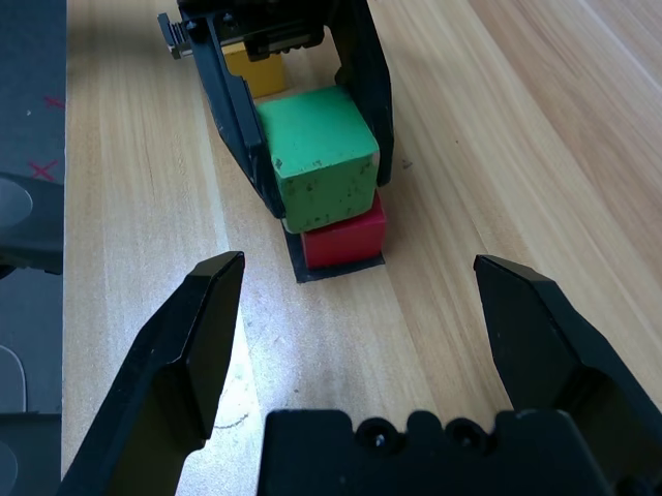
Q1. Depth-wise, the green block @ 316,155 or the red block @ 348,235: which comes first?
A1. green block

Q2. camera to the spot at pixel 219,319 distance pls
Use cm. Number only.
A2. 10.1

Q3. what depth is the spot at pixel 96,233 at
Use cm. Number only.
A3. 23.4

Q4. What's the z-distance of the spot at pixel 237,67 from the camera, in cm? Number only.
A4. 26.0

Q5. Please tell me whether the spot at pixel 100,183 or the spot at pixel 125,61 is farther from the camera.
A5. spot at pixel 125,61

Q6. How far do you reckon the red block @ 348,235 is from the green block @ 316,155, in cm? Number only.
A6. 5.3

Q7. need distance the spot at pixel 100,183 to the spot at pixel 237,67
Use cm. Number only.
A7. 11.2

